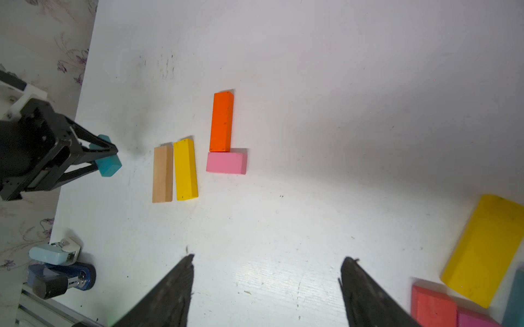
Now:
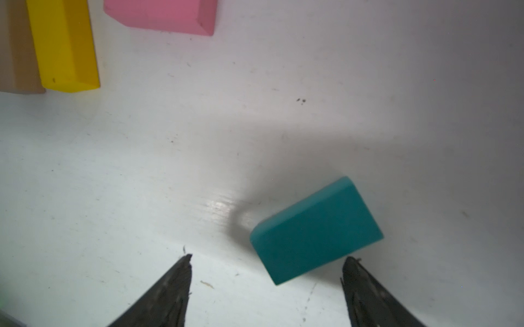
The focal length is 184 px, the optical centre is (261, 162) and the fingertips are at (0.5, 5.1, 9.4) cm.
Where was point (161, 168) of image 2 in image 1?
[224, 231]
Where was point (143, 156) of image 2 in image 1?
[216, 226]
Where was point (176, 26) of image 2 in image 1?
[232, 172]
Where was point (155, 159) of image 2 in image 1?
[221, 227]
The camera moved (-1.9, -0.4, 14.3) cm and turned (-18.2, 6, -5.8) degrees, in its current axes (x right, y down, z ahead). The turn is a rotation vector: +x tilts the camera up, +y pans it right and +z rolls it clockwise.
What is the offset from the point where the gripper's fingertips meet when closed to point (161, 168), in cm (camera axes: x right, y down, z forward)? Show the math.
Match in image 1: (224, 231)
Lens distortion: small
Without the rotation = (224, 231) rotated by (18.2, -6, 5.8) degrees = (203, 166)
Shift in x = 203 − 161 = 42 px
Pixels from centre = 203 − 261 = -58 px
Depth = (focal length × move right − pixels from centre × move ahead) ÷ shift = (184 × (-1.9) − (-58) × 14.3) ÷ 42 = (-349.6 − (-829.4)) ÷ 42 = 479.8 ÷ 42 = 11.4 cm
Right of the camera = (x − centre x) × depth ÷ focal length = (161 − 261) × 11.4 ÷ 184 = -6.2 cm
Down from the camera = (y − centre y) × depth ÷ focal length = (168 − 162) × 11.4 ÷ 184 = 0.4 cm
Offset = (right, down, depth) − fingertips = (-6.2, 0.4, 11.4) − (0.5, 5.1, 9.4) = (-6.7, -4.7, 2.0) cm
Would the fingertips close on that exact spot? no
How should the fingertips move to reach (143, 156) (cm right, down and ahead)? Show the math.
Match in image 1: (216, 226)
Lens distortion: small
Without the rotation = (216, 226) rotated by (18.2, -6, 5.8) degrees = (195, 161)
Shift in x = 195 − 143 = 52 px
Pixels from centre = 195 − 261 = -66 px
Depth = (focal length × move right − pixels from centre × move ahead) ÷ shift = (184 × (-1.9) − (-66) × 14.3) ÷ 52 = (-349.6 − (-943.8)) ÷ 52 = 594.2 ÷ 52 = 11.4 cm
Right of the camera = (x − centre x) × depth ÷ focal length = (143 − 261) × 11.4 ÷ 184 = -7.3 cm
Down from the camera = (y − centre y) × depth ÷ focal length = (156 − 162) × 11.4 ÷ 184 = -0.4 cm
Offset = (right, down, depth) − fingertips = (-7.3, -0.4, 11.4) − (0.5, 5.1, 9.4) = (-7.8, -5.5, 2.0) cm
Would the fingertips close on that exact spot? no
